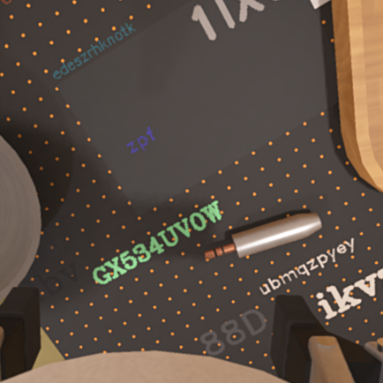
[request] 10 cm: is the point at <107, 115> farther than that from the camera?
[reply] yep
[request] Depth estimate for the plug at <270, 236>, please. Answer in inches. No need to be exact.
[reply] 8
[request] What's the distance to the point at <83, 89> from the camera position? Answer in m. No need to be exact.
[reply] 0.20
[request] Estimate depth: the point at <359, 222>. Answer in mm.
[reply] 223
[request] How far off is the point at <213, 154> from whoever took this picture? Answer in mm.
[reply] 210
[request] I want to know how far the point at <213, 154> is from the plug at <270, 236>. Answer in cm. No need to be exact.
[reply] 4
